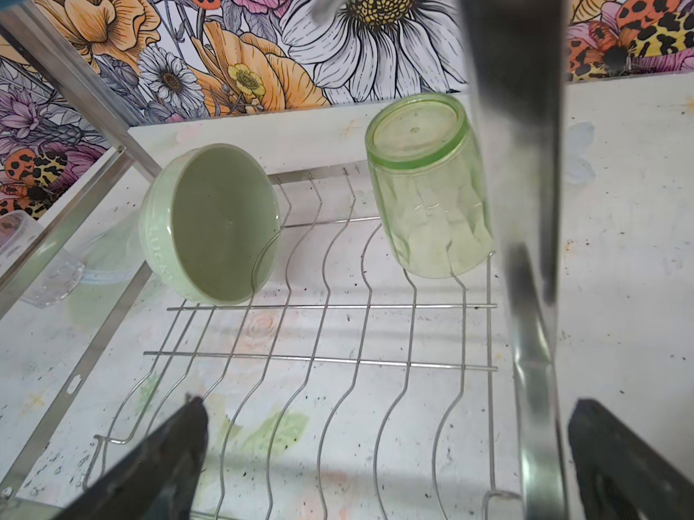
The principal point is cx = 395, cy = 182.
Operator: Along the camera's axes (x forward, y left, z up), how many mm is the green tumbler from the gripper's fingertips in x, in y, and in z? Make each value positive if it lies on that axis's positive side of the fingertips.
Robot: [110, -22, 68]
